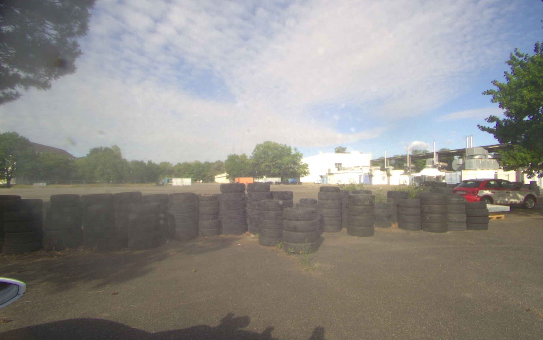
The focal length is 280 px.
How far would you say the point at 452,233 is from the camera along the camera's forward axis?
7.72 metres

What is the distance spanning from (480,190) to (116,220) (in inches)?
590

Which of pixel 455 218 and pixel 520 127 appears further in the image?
pixel 520 127

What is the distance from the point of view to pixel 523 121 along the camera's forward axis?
35.4ft

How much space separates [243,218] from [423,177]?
64310 mm

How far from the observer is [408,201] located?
8.23 metres

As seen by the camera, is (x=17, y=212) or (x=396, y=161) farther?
(x=396, y=161)

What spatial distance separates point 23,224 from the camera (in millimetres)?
5809

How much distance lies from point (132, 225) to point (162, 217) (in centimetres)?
94

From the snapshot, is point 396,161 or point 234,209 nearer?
point 234,209

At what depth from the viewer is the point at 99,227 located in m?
6.26

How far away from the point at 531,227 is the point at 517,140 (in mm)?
4098

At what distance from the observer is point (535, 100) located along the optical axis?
9343 millimetres

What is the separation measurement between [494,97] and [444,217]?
4.41m

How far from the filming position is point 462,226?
7996mm

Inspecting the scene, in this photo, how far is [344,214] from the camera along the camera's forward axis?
8371mm

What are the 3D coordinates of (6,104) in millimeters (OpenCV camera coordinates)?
(-7774, -1978, 8141)

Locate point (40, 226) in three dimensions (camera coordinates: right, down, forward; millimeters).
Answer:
(-5081, 1091, 6108)

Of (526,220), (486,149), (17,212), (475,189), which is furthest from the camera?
(486,149)

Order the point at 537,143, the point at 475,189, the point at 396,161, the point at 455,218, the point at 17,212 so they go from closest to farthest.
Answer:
the point at 17,212
the point at 455,218
the point at 537,143
the point at 475,189
the point at 396,161

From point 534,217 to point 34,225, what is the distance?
16.4 m

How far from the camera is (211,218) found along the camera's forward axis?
7.11 meters

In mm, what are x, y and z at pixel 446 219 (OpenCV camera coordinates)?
(4950, 1206, 7842)
